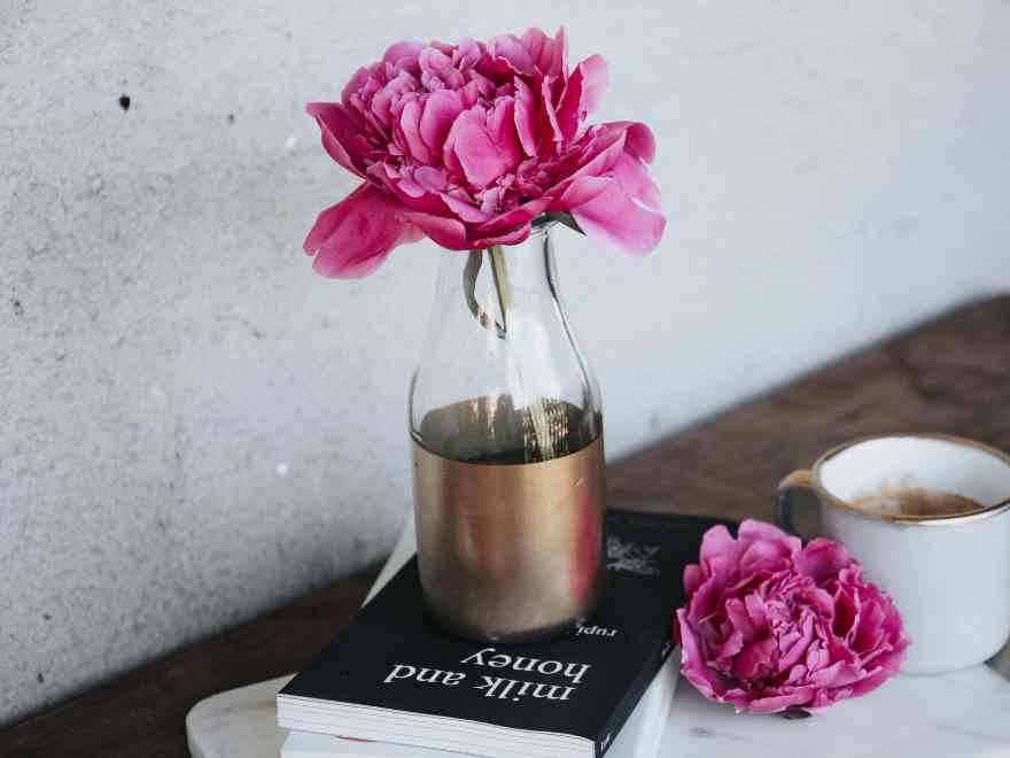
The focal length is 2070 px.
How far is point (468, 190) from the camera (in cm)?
77.7
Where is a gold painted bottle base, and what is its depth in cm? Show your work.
Position in the image: (510, 543)
Edges: (418, 549), (603, 538)
Apparent size = sqrt((603 - 418)^2 + (549 - 538)^2) = 185 px
True size: about 7.6 cm
Depth = focal length * true size / apparent size = 2070 * 7.6 / 185 = 85.0 cm
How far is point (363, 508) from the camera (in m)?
1.073
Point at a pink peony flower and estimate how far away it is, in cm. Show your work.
Position in the image: (479, 153)
Edges: (331, 156), (652, 142)
Apparent size = sqrt((652 - 331)^2 + (156 - 142)^2) = 321 px
True size: about 12.3 cm
Depth = focal length * true size / apparent size = 2070 * 12.3 / 321 = 79.3 cm
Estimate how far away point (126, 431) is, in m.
0.950
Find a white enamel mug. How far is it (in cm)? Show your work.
Position in the image: (926, 550)
Edges: (857, 440), (1001, 647)
Apparent size = sqrt((1001 - 857)^2 + (647 - 440)^2) = 252 px
True size: about 10.8 cm
Depth = focal length * true size / apparent size = 2070 * 10.8 / 252 = 88.7 cm
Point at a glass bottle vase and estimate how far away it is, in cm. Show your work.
Position in the image: (507, 450)
Edges: (499, 248), (512, 641)
Apparent size = sqrt((512 - 499)^2 + (641 - 248)^2) = 393 px
True size: about 16.1 cm
Depth = focal length * true size / apparent size = 2070 * 16.1 / 393 = 84.8 cm
